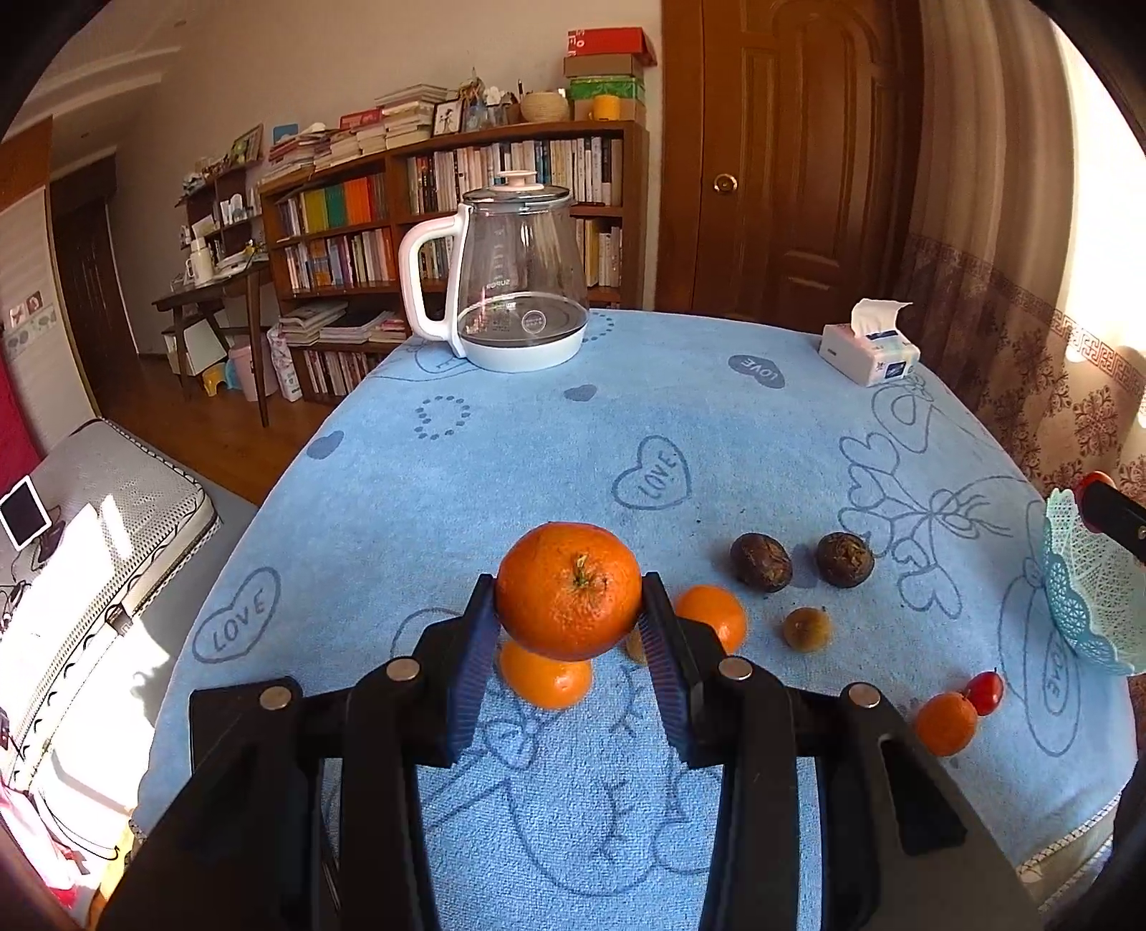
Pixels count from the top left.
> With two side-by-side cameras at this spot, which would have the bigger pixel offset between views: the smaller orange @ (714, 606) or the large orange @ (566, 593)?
the large orange
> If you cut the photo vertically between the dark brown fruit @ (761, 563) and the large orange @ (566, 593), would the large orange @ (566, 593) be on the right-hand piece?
no
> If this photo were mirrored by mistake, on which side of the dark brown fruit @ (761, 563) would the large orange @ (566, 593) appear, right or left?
right
